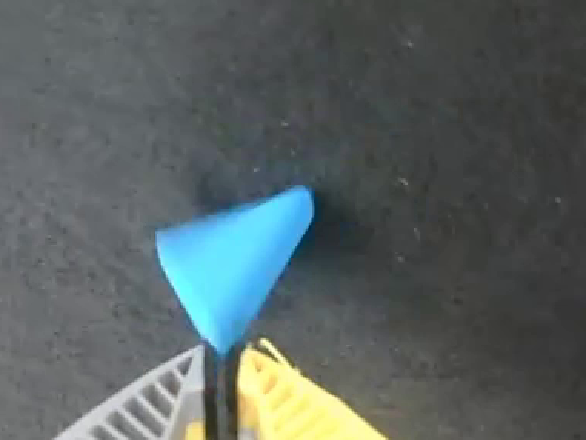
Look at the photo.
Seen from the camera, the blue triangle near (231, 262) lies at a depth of 12.7 centimetres.
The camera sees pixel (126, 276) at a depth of 15.5 centimetres.
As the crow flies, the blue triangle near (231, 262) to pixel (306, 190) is 2.6 centimetres.
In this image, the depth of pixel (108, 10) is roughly 15.1 centimetres.
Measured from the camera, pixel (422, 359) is 14.3 centimetres away.
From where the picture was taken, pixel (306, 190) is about 14.4 centimetres away.
